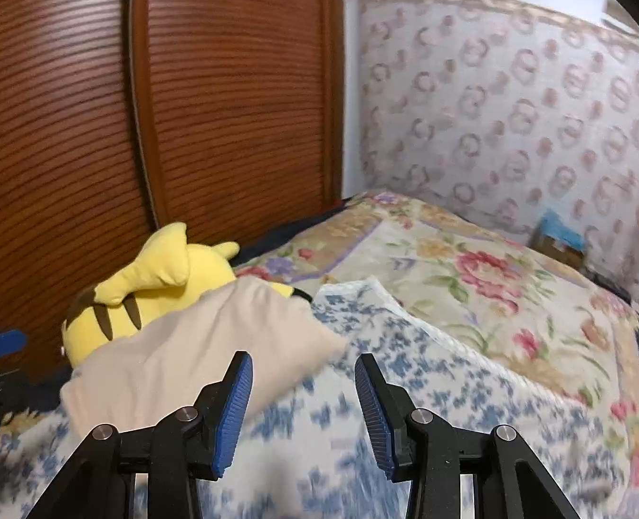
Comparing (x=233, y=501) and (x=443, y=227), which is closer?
(x=233, y=501)

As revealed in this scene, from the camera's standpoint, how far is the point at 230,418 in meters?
0.08

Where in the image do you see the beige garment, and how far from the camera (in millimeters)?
(197, 349), 211 millimeters

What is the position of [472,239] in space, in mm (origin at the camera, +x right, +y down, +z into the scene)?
(603, -88, 1048)

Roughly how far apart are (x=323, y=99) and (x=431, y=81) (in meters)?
0.99

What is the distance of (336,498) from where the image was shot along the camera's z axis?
0.495 ft

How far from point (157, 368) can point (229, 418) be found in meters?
0.15

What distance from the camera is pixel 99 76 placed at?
41.3cm

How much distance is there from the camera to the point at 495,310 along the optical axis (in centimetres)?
70.8

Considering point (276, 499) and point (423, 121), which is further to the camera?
point (423, 121)

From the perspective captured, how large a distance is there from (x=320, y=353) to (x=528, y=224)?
6.001ft

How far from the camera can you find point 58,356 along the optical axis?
50.3 centimetres

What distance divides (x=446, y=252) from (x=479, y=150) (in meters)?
1.00

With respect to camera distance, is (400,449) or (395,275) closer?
(400,449)

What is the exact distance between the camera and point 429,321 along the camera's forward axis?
67.0 cm

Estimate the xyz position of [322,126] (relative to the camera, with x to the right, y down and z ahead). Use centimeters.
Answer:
(1.6, -50.3, 102.9)

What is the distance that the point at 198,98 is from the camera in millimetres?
612

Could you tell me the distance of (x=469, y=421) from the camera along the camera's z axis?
429 millimetres
